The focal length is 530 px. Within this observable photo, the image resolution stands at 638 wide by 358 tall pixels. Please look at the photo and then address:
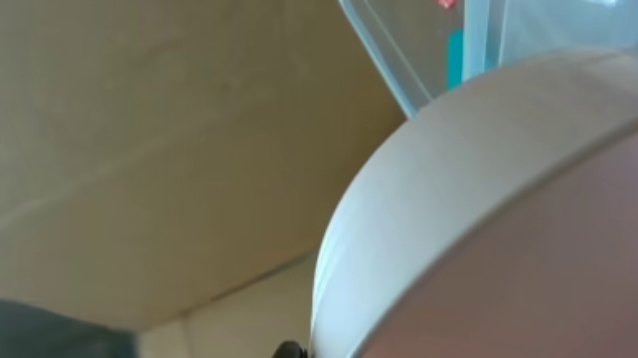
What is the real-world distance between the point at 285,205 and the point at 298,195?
3.3 centimetres

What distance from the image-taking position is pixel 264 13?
61.9 cm

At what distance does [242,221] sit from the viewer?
1002 millimetres

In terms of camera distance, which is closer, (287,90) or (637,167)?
(637,167)

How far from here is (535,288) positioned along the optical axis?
0.134 m

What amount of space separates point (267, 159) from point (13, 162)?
1.203 ft

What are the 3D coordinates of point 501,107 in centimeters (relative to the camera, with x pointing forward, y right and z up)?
(8.1, 2.8, 1.1)

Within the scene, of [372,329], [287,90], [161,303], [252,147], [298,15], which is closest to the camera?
[372,329]

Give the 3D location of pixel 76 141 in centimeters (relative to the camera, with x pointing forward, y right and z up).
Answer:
(67.0, -31.0, 4.8)

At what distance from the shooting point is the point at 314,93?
0.776 m

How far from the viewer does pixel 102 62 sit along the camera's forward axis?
58.8 cm

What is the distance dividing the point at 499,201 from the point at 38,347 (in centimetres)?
289.7

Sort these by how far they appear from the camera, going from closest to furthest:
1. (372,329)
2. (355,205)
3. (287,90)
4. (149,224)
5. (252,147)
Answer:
(372,329), (355,205), (287,90), (252,147), (149,224)

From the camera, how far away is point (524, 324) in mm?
137

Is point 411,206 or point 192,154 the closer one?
point 411,206

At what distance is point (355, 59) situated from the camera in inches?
29.42

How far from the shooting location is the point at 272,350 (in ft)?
3.864

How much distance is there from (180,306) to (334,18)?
31.76 inches

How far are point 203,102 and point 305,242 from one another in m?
0.559

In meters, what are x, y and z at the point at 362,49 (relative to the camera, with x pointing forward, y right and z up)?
(0.737, 0.060, 0.179)

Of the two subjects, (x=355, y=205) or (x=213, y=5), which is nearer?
(x=355, y=205)

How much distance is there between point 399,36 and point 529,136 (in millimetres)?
300

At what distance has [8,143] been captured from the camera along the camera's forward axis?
24.83 inches
